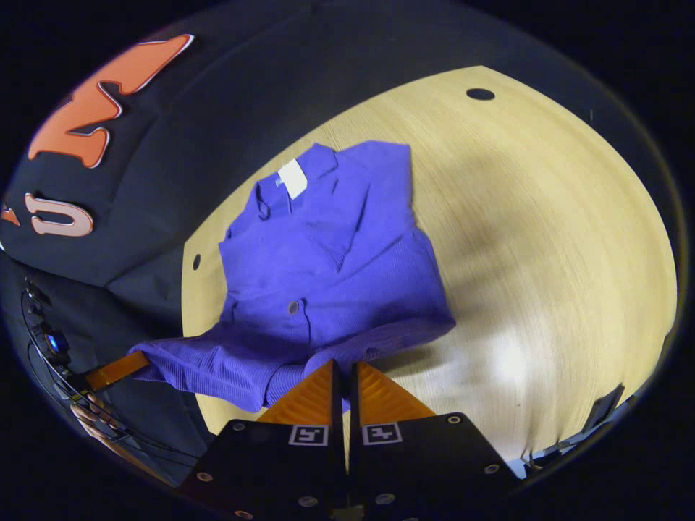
### In terms of distance to the camera, which is greater: the spot at pixel (276, 252) or the table seen at (523, 346)?
The spot at pixel (276, 252).

### The spot at pixel (276, 252) from the table seen at (523, 346), distance?
0.390 m.

### How far from the camera would you say the spot at pixel (221, 390) is?
0.197 m.

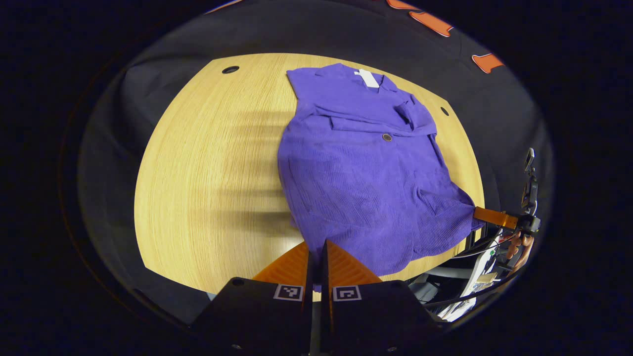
### In terms of distance to the camera, which is greater: the spot at pixel (370, 111) or the wooden table seen at (198, 173)?
The spot at pixel (370, 111).

### The spot at pixel (353, 208) from the spot at pixel (372, 201), distance?
0.041 m.

### How far from the camera would you say the purple garment seen at (366, 178) is?
0.291 m.

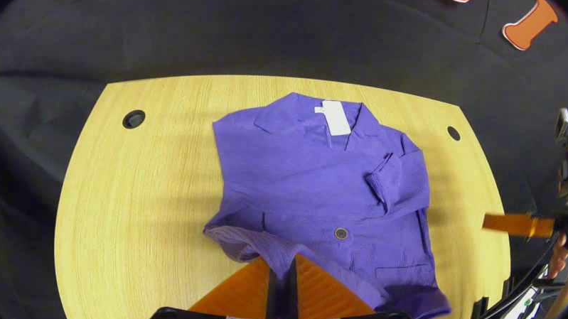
### In terms of distance to the camera, which is greater: the spot at pixel (207, 64) or the spot at pixel (276, 182)?
The spot at pixel (207, 64).

### The spot at pixel (288, 34) from the purple garment seen at (317, 185), distance?
0.373 m.

### How far from the camera would you say the spot at pixel (288, 34) is?
0.429 m.

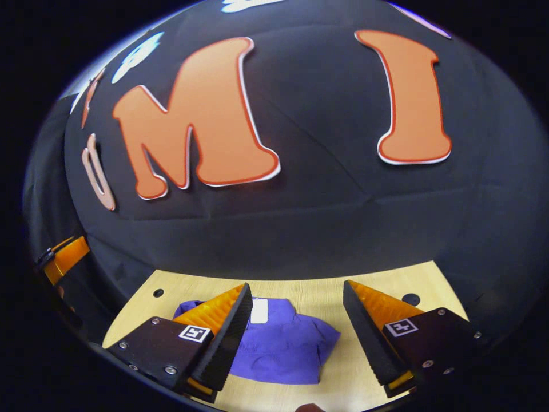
### In terms of distance to the camera, which is greater: the wooden table seen at (381, 286) or the spot at pixel (318, 340)?
The wooden table seen at (381, 286).

### The wooden table seen at (381, 286) from the spot at pixel (289, 320), distance?
0.286 m.

### How far from the camera would you say the spot at pixel (321, 316) is?
0.384 m.

